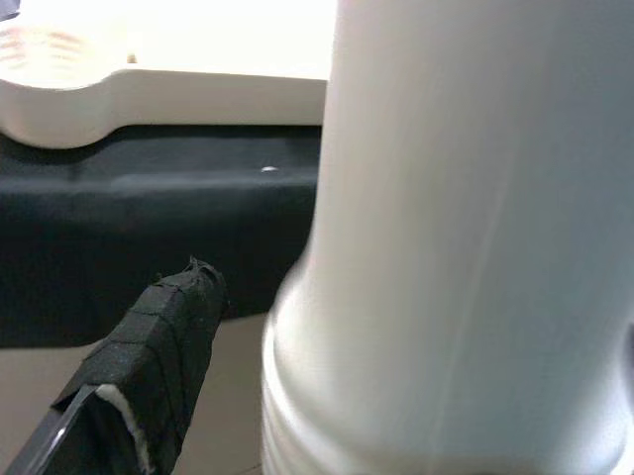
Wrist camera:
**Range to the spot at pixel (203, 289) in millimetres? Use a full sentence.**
The range from the camera to the spot at pixel (203, 289) is 91 millimetres.

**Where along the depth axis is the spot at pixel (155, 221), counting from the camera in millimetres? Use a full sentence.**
The estimated depth of the spot at pixel (155, 221) from the camera is 163 millimetres.

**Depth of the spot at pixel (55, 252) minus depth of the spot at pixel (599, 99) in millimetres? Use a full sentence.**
The spot at pixel (55, 252) sits deeper in the scene than the spot at pixel (599, 99), by 70 millimetres.

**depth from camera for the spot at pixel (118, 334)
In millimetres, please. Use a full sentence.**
The spot at pixel (118, 334) sits 70 millimetres from the camera.

